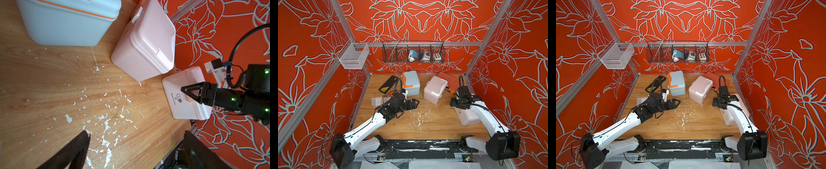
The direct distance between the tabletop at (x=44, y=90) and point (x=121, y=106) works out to 19.0 cm.
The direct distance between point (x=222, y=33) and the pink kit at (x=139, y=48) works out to 58.5 cm.
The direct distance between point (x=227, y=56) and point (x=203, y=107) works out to 34.7 cm.
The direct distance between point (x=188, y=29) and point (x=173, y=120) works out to 57.9 cm.
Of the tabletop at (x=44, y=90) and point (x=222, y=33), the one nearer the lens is the tabletop at (x=44, y=90).
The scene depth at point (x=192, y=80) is 39.8 cm.
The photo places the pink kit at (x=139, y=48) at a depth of 23.5 cm.
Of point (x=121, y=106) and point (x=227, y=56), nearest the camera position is point (x=121, y=106).
